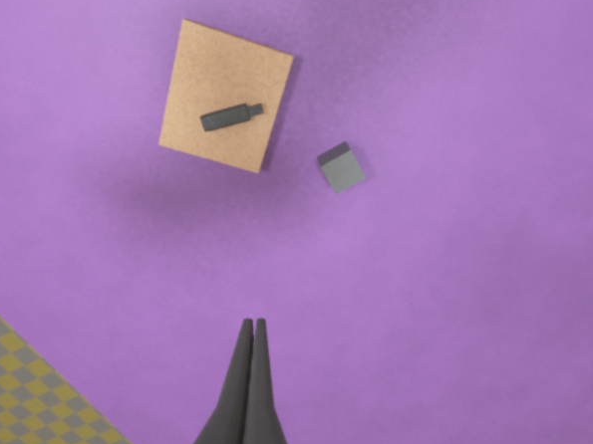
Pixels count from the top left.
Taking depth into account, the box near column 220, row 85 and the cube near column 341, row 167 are 12 cm apart.
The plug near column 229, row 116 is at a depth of 35 cm.
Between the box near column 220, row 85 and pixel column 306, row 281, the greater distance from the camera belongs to pixel column 306, row 281.
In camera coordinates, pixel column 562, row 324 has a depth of 51 cm.
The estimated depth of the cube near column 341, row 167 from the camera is 38 cm.
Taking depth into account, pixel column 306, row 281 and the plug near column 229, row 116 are 20 cm apart.
